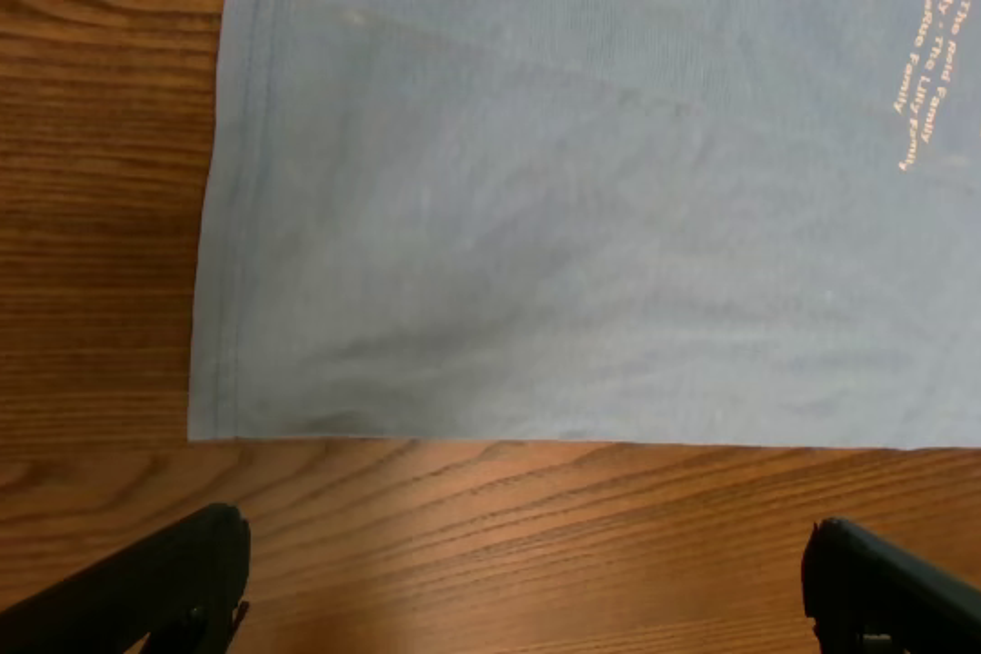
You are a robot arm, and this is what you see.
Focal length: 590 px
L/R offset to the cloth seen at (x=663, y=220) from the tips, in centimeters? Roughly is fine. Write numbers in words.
Five centimetres right
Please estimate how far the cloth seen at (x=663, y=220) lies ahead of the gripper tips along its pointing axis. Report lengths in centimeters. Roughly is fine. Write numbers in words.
Sixteen centimetres
